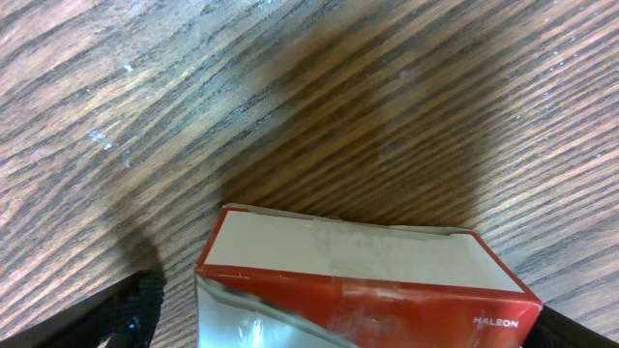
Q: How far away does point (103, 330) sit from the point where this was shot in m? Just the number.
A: 0.071
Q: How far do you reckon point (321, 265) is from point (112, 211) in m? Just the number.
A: 0.066
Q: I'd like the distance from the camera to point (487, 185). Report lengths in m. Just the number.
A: 0.086
